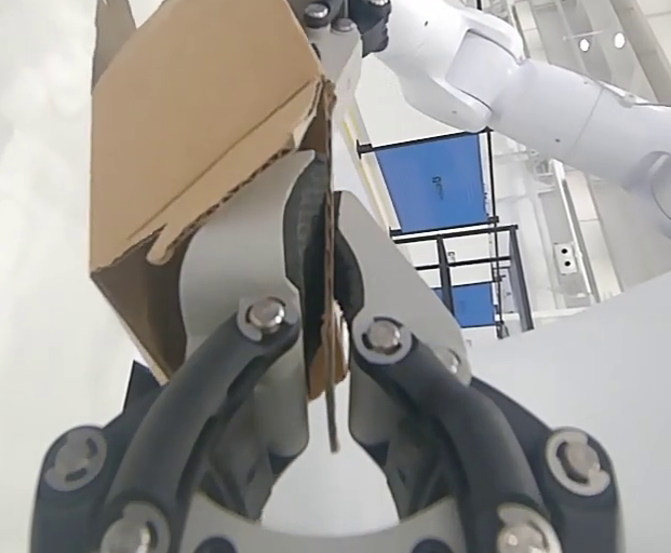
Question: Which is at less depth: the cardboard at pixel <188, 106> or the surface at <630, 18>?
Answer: cardboard at pixel <188, 106>

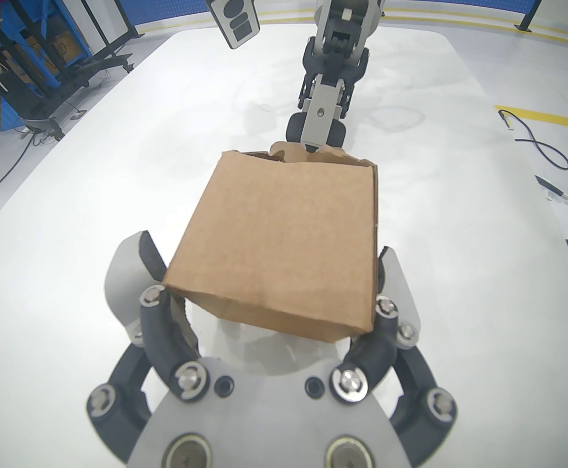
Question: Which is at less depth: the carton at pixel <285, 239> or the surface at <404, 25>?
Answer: carton at pixel <285, 239>

